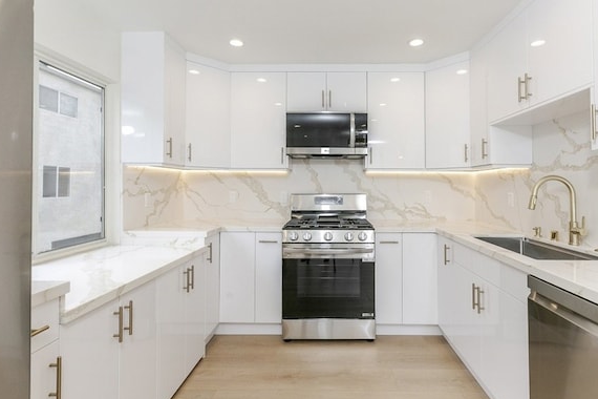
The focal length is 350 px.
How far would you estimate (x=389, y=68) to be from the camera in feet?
10.2

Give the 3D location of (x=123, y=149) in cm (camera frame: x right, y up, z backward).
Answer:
(-125, 35, -253)

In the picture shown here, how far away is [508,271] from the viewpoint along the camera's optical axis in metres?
1.68

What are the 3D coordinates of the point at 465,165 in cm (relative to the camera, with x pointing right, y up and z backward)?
(137, 28, -289)

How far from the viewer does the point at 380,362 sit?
243 centimetres

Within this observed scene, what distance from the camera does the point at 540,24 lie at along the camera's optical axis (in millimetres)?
1911

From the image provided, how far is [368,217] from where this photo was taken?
3411 millimetres

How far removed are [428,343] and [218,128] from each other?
2.50 m

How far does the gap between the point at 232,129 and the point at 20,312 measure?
268 cm

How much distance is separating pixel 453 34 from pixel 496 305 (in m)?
1.88

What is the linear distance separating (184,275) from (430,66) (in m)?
2.62

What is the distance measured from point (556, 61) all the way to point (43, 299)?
237 centimetres

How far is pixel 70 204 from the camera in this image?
2126mm

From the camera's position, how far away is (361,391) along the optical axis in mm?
2090

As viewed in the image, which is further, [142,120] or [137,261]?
[142,120]

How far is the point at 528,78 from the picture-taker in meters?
2.01

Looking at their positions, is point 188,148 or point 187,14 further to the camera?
point 188,148

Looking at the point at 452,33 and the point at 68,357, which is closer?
the point at 68,357

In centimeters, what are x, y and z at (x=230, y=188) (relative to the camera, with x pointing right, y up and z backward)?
(-68, 11, -348)

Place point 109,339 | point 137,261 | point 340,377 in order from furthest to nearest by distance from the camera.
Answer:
1. point 340,377
2. point 137,261
3. point 109,339

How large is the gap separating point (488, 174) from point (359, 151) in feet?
3.94

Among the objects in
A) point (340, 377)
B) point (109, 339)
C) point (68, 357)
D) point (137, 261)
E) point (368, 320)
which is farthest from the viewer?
point (368, 320)

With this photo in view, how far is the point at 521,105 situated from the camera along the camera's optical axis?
2.09 m
